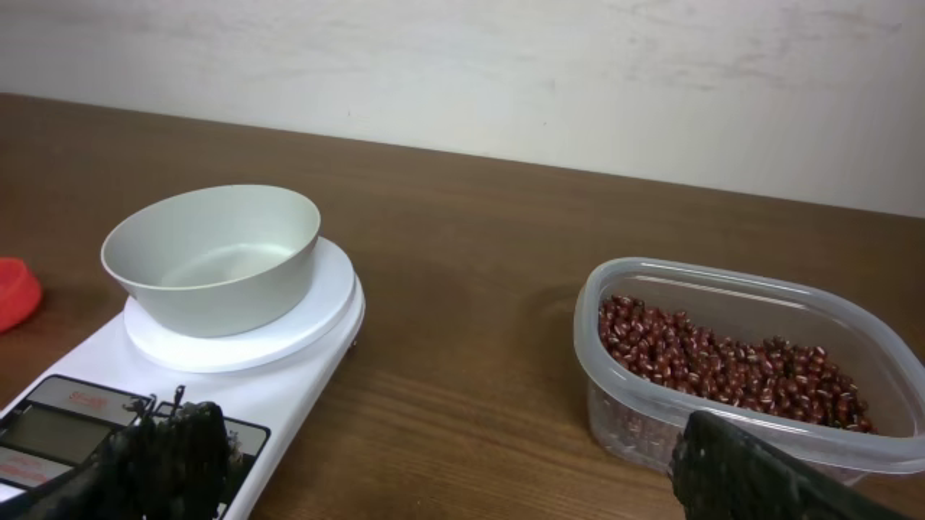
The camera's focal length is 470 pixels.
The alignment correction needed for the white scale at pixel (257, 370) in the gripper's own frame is 118 mm left and 102 mm down.
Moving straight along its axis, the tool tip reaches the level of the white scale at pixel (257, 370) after 149 mm.
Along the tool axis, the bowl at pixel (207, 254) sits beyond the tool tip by 228 mm.
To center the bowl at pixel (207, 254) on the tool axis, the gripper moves 179 mm left and 64 mm down.
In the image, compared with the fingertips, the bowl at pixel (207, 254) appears higher.
